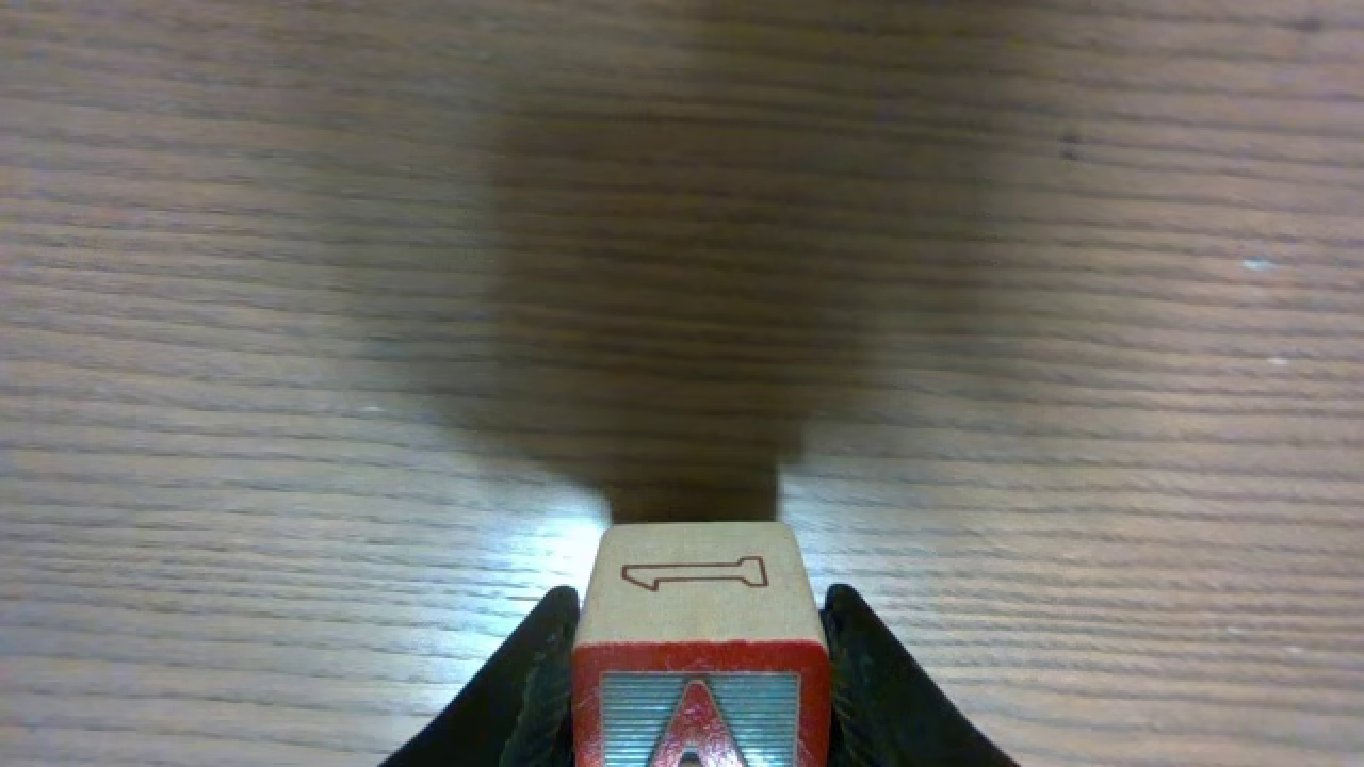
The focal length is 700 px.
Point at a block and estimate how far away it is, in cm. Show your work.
Pixel: (697, 642)
Endpoints: (574, 644), (825, 644)
Span in the image = 825 - 574 = 251 px
True span ≈ 2.8 cm
Depth = focal length × true span / span in the image = 700 × 2.8 / 251 = 7.8 cm
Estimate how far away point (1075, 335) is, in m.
0.11
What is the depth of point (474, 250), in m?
0.11
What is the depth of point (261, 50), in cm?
9.7
